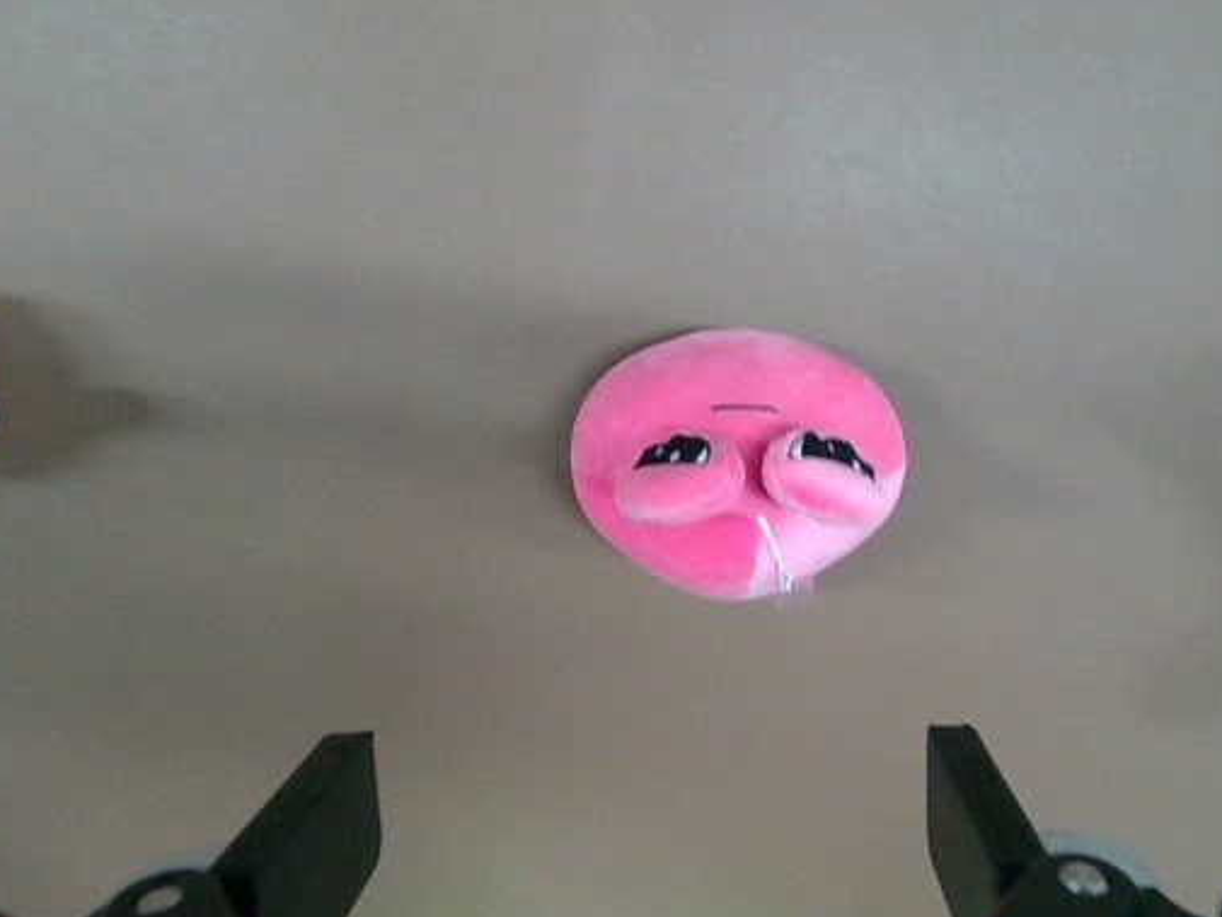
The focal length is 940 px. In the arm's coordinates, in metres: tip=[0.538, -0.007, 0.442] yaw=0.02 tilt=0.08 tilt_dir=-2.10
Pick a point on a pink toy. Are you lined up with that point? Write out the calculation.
Pink toy: at (739, 456)
Where the gripper would land: (712, 408)
Offset right in the picture ≈ 0.014 m
Offset up in the picture ≈ -0.015 m
Picture right, in the arm's axes = (cos(yaw), sin(yaw)) = (cos(0.02), sin(0.02)) = (1.000, 0.020)
Picture up, in the arm's axes = (-sin(yaw), cos(yaw)) = (-0.020, 1.000)
Move = offset right × picture right + offset up × picture up = 0.014 × (1.000, 0.020) + (-0.015) × (-0.020, 1.000) = (0.014, -0.015) m
New position = tip + move = (0.538, -0.007) + (0.014, -0.015) = (0.552, -0.022) m
Length of the move = √(0.014² + (-0.015)²) = 0.021 m
Lined up (within 0.02 m)? 0.021 ≥ 0.02, so no
